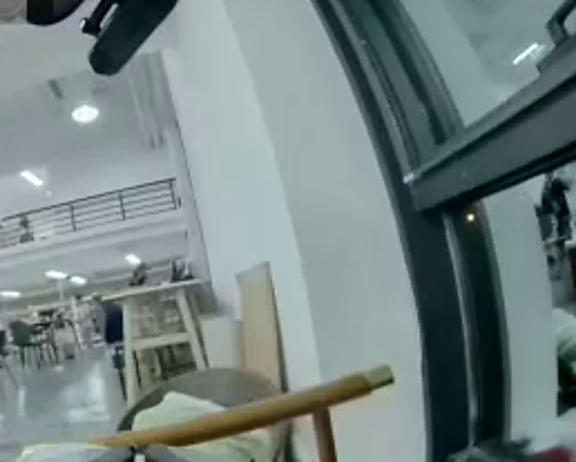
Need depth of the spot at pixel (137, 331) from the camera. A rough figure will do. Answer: approximately 71 inches
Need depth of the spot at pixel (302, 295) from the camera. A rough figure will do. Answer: approximately 31 inches
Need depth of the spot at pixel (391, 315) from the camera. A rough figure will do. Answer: approximately 31 inches
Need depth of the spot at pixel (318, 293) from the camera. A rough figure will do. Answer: approximately 29 inches
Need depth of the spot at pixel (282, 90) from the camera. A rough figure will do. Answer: approximately 33 inches
